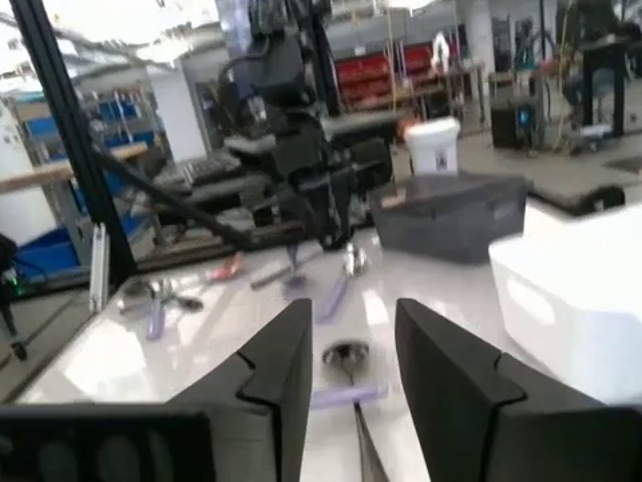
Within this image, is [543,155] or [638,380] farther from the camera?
[543,155]

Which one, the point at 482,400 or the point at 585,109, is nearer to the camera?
the point at 482,400

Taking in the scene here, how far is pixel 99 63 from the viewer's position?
3909 millimetres

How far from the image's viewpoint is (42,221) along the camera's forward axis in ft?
10.848

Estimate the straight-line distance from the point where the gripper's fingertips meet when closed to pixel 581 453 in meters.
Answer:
0.068

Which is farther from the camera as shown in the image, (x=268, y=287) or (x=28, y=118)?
(x=28, y=118)

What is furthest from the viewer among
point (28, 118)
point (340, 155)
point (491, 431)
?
point (28, 118)

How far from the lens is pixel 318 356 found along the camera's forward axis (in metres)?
0.424

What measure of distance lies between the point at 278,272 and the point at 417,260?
20.2cm

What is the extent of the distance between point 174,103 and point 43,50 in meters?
3.696

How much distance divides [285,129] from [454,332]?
1.435 ft

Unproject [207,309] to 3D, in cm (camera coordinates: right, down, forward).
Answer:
(-15.1, 9.3, 58.3)

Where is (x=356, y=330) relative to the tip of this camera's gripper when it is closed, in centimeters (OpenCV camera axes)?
(2.8, 7.3, 34.7)

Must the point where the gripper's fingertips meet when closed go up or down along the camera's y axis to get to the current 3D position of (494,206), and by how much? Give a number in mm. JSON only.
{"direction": "up", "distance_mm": 62}

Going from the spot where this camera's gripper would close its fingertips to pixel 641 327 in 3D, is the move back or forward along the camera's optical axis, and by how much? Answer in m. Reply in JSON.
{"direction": "forward", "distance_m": 0.165}

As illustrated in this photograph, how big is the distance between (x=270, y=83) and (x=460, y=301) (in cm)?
30.5

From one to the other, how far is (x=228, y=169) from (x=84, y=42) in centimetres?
355.4

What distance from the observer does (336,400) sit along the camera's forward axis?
0.342 metres

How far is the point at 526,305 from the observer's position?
0.347 m

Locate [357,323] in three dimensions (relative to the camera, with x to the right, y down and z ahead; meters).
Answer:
(0.040, 0.089, 0.471)

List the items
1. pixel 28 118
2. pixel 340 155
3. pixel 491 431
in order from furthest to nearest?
pixel 28 118 > pixel 340 155 > pixel 491 431

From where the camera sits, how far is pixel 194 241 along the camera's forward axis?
0.877 meters

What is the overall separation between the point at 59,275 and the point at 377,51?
367.1cm

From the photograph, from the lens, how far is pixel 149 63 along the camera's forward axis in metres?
3.984

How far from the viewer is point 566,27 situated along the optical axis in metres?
3.627

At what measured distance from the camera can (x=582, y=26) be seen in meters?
3.531

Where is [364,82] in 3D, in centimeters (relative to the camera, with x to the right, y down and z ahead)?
(38.9, -141.6, 392.3)
